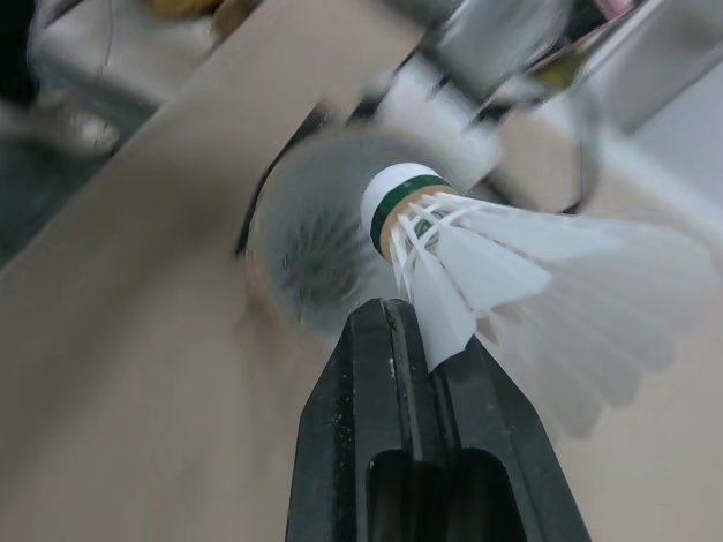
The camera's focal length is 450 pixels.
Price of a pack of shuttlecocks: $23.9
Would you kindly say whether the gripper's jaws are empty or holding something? Holding something
Tell me the distance between the camera and pixel (221, 385). 21.2 cm
Can you estimate how far pixel (489, 46) is from pixel (221, 385)? 19.6 cm
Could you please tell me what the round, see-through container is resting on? A beige tabletop
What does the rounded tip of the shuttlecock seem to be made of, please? Cork
Depth reading at pixel (407, 272)? 8.6 cm
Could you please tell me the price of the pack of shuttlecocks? $23.9
Need depth of the green-banded cork at (397, 200) from the camera. 10.3 cm
